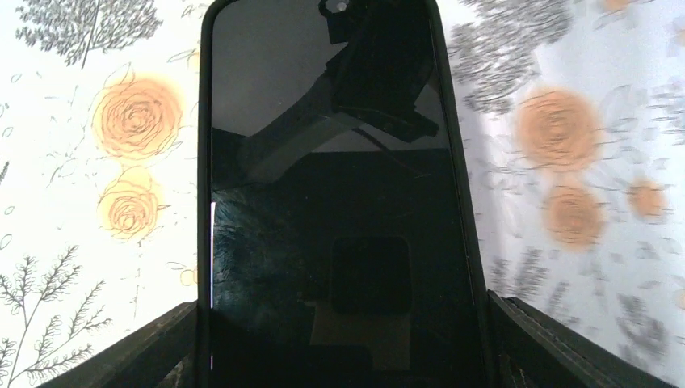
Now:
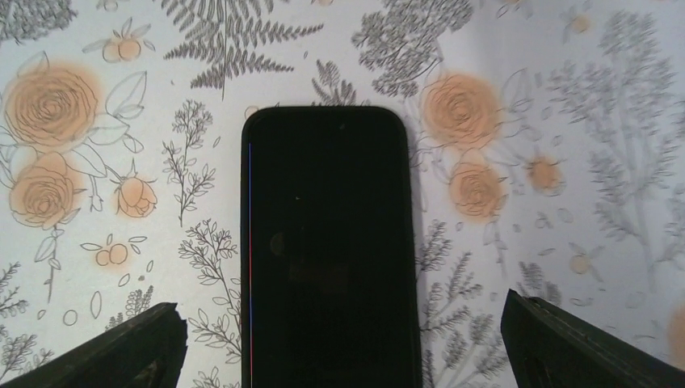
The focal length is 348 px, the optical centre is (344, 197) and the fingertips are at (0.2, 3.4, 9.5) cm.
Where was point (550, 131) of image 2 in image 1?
[654, 153]
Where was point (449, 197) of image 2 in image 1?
[544, 223]
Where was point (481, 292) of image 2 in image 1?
[578, 325]
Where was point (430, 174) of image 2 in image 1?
[526, 197]
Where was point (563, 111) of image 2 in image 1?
[667, 131]
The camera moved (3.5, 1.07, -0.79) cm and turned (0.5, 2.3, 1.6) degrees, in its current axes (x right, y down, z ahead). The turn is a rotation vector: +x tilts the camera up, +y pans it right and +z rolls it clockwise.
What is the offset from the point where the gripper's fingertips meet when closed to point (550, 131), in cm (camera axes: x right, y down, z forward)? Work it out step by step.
In image 1: (654, 153)
Lens distortion: small
Corrected for the turn = (654, 153) rotated by (-0.5, -2.3, -1.6) degrees = (628, 149)
Parallax in x = 628 - 550 = 78 px
Pixels from centre = 628 - 344 = 284 px
Depth = (focal length · move right - pixels from centre · move ahead) / parallax = (348 · 3.5 - 284 · (-0.79)) / 78 = (1218 - (-224.36)) / 78 = 1442.36 / 78 = 18.5 cm
Right of the camera = (x - centre x) · depth / focal length = (550 - 344) · 18.5 / 348 = 11.0 cm
Down from the camera = (y - centre y) · depth / focal length = (131 - 197) · 18.5 / 348 = -3.5 cm
From the fingertips = (right, down, depth) - fingertips = (11.0, -3.5, 18.5) - (0.2, 3.4, 9.5) = (10.8, -6.9, 9.0) cm
Between the fingers? no
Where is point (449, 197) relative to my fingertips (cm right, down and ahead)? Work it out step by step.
In image 1: (544, 223)
Lens distortion: small
Corrected for the turn = (544, 223) rotated by (-0.5, -2.3, -1.6) degrees = (527, 220)
Parallax in x = 527 - 449 = 78 px
Pixels from centre = 527 - 344 = 183 px
Depth = (focal length · move right - pixels from centre · move ahead) / parallax = (348 · 3.5 - 183 · (-0.79)) / 78 = (1218 - (-144.57)) / 78 = 1362.57 / 78 = 17.5 cm
Right of the camera = (x - centre x) · depth / focal length = (449 - 344) · 17.5 / 348 = 5.3 cm
Down from the camera = (y - centre y) · depth / focal length = (197 - 197) · 17.5 / 348 = 0.0 cm
From the fingertips = (right, down, depth) - fingertips = (5.3, 0.0, 17.5) - (0.2, 3.4, 9.5) = (5.1, -3.4, 8.0) cm
Between the fingers? no
